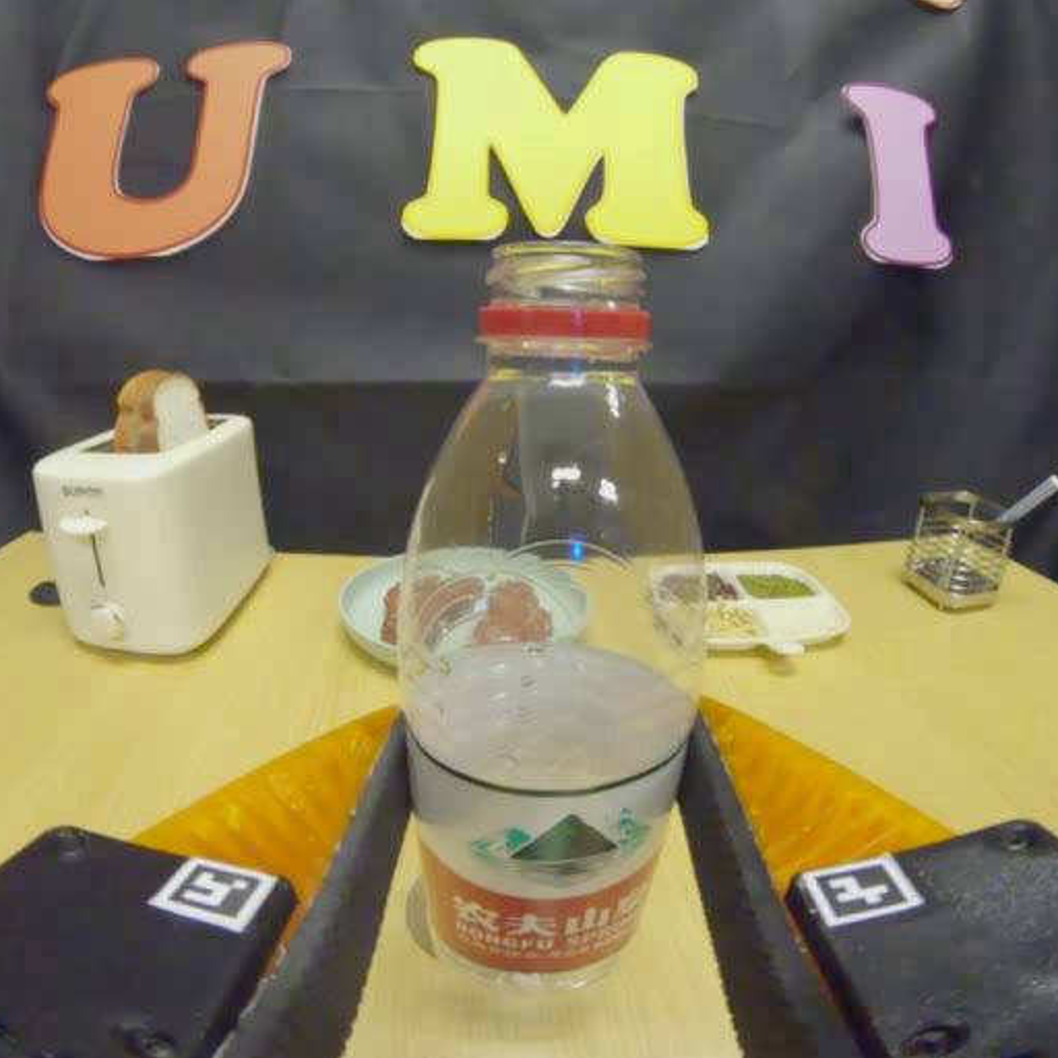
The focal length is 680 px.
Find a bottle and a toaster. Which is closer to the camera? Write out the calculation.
Bottle: at (552, 569), depth ~ 10.6 cm
Toaster: at (158, 544), depth ~ 39.7 cm
Comparison: 10.6 < 39.7
Closer: bottle
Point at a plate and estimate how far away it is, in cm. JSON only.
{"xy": [360, 600], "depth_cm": 52.5}
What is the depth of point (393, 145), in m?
0.650
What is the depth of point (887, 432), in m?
0.802
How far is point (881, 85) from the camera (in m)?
0.734
